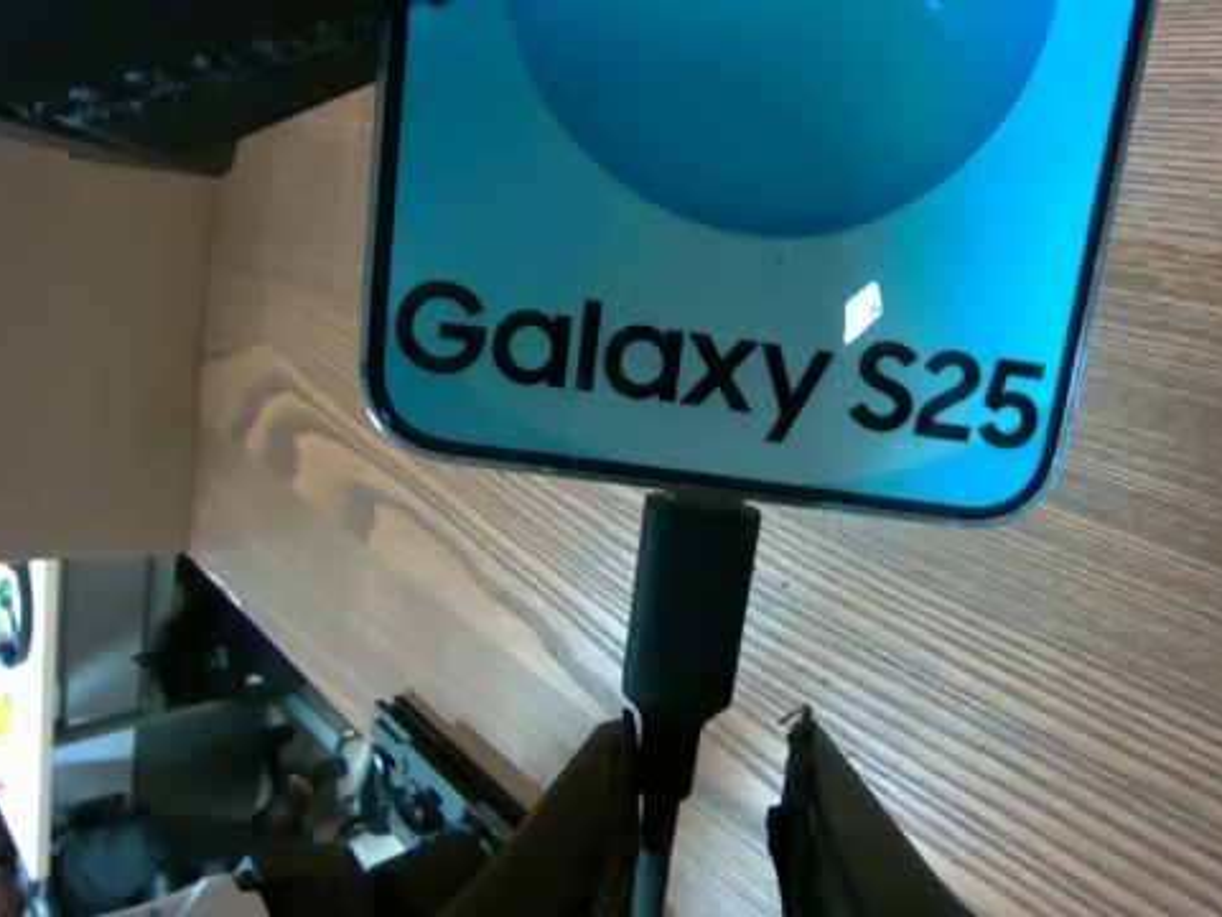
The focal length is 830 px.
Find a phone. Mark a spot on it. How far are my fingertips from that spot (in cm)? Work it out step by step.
Where the fingertips would meet: at (710, 759), depth: about 9.5 cm
Phone: at (739, 212), depth: about 7.8 cm
Forward = object depth - fingertip depth = 7.8 - 9.5 = -1.7 cm
Right of the fingertips: about 0.3 cm
Down from the fingertips: about -5.8 cm
Total distance = sqrt(forward^2 + right^2 + down^2) = sqrt((-1.7)^2 + 0.3^2 + (-5.8)^2) = 6.1 cm
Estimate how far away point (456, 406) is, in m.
0.08
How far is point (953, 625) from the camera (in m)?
0.31
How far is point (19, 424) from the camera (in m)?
0.68
